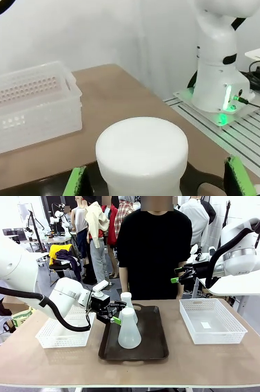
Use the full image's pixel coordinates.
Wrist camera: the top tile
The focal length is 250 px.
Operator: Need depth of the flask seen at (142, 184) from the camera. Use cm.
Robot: 11.0
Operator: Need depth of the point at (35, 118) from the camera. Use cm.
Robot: 38.9
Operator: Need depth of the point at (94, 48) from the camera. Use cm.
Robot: 135.4
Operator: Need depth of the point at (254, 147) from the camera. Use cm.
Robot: 61.2
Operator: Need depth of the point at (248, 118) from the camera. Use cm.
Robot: 73.8
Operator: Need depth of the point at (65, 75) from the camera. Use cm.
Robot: 51.1
